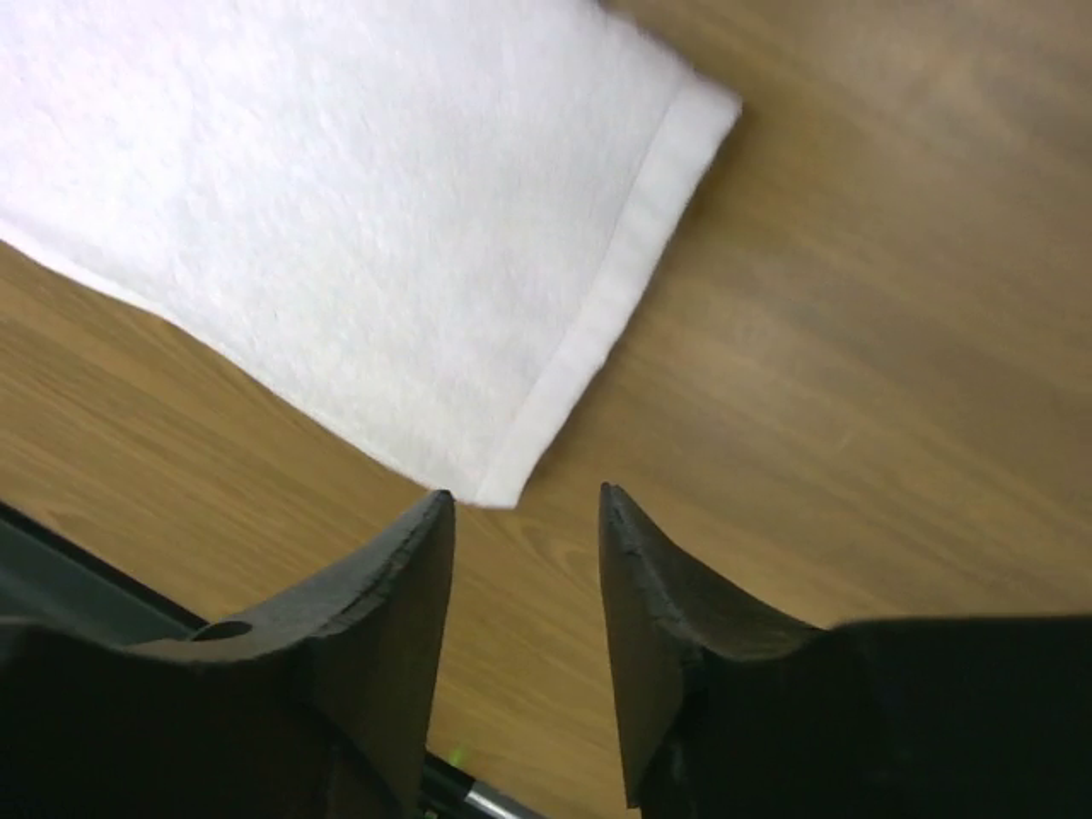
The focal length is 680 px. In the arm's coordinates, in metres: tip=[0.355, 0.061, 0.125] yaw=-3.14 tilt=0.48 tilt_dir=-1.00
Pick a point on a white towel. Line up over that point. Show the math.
White towel: at (406, 205)
Where the gripper would land: (611, 346)
Gap right in the picture: about -0.071 m
Gap up in the picture: about 0.045 m
Picture right, in the arm's axes = (cos(yaw), sin(yaw)) = (cos(-3.14), sin(-3.14)) = (-1.000, -0.002)
Picture up, in the arm's axes = (-sin(yaw), cos(yaw)) = (0.002, -1.000)
Move = gap right * picture right + gap up * picture up = -0.071 * (-1.000, -0.002) + 0.045 * (0.002, -1.000) = (0.071, -0.045) m
Target = tip + move = (0.355, 0.061) + (0.071, -0.045) = (0.426, 0.016) m
Length of the move = sqrt(0.071^2 + (-0.045)^2) = 0.084 m
Lined up to begin with (within 0.02 m)? 0.084 >= 0.02, so no
